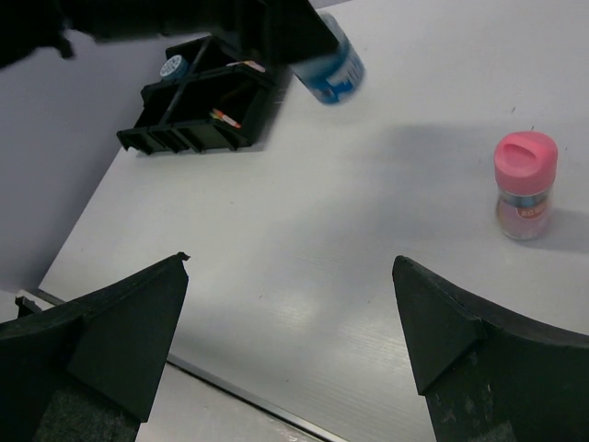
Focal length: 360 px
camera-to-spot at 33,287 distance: 30.3 in
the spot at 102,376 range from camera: 3.5 in
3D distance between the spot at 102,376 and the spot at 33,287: 34.3 in
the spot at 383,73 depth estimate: 21.9 in
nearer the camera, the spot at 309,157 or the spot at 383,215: the spot at 383,215
